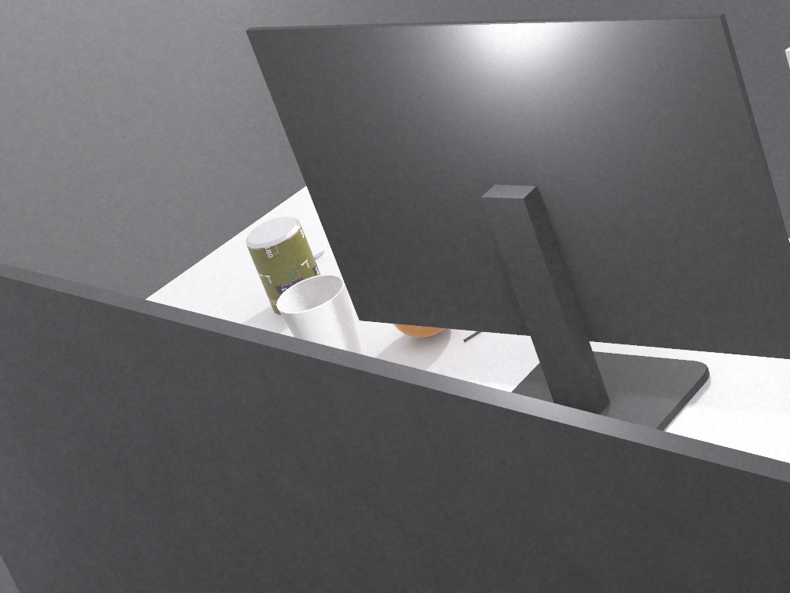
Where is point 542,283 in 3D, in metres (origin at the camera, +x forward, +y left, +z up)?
(2.311, -0.153, 0.013)

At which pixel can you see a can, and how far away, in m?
(281, 255), 2.802 m

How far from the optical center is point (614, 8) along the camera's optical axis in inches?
206.03

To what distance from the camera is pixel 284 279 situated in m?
2.817

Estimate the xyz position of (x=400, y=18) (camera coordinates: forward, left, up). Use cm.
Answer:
(565.1, -1.5, 70.4)

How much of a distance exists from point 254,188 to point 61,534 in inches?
91.38

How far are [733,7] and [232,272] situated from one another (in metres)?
2.290

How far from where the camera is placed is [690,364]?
2.404 meters

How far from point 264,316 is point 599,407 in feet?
2.088

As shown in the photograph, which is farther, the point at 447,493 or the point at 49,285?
the point at 49,285

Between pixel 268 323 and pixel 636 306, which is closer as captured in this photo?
pixel 636 306

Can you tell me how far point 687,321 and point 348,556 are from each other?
0.416 metres

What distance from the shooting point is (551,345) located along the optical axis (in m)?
2.357

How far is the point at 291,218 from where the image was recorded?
283.6 centimetres

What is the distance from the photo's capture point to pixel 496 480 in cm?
192.4

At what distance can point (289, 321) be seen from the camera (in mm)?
2628

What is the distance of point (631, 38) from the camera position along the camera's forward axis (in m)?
2.088

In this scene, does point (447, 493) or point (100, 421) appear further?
point (100, 421)
